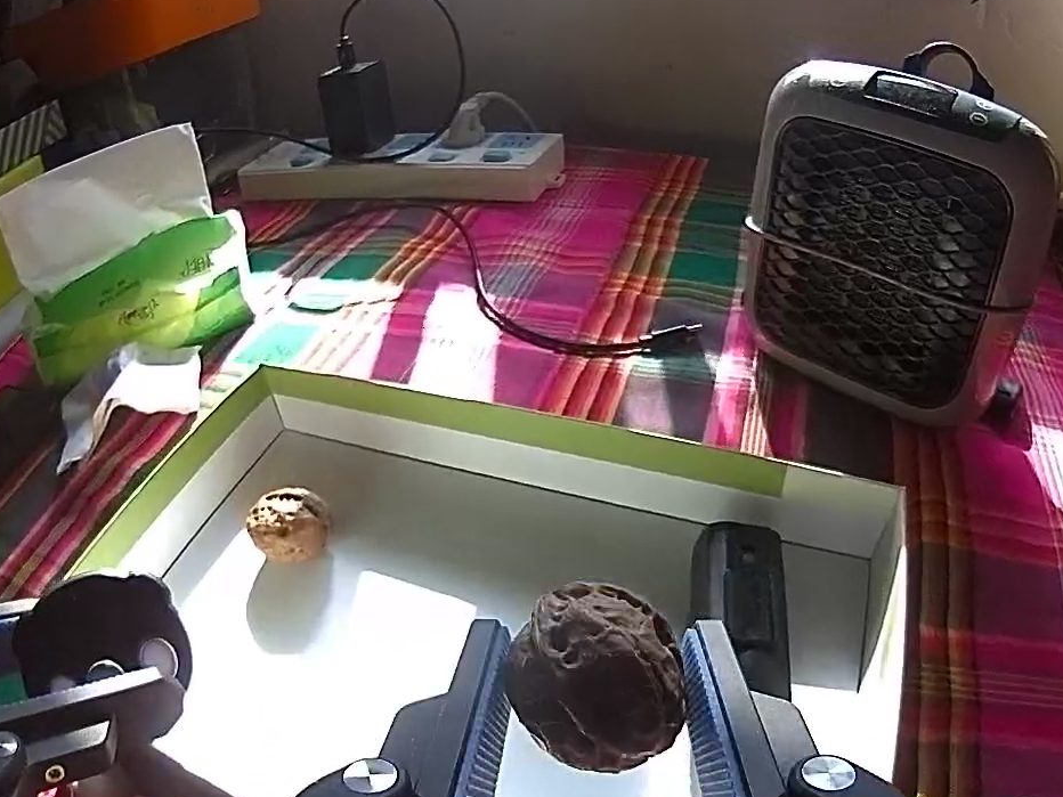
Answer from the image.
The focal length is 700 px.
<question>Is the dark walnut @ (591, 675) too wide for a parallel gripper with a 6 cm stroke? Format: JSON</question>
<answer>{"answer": false}</answer>
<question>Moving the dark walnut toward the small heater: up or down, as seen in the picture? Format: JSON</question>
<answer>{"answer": "up"}</answer>
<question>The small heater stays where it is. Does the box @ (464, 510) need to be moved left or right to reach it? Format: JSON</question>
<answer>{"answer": "right"}</answer>
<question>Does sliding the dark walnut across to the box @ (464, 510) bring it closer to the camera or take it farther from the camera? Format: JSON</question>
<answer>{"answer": "farther"}</answer>
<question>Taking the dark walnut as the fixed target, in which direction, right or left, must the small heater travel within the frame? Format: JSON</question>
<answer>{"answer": "left"}</answer>
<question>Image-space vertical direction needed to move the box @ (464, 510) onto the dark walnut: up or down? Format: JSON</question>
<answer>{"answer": "down"}</answer>
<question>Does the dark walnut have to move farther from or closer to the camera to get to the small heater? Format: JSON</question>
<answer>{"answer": "farther"}</answer>
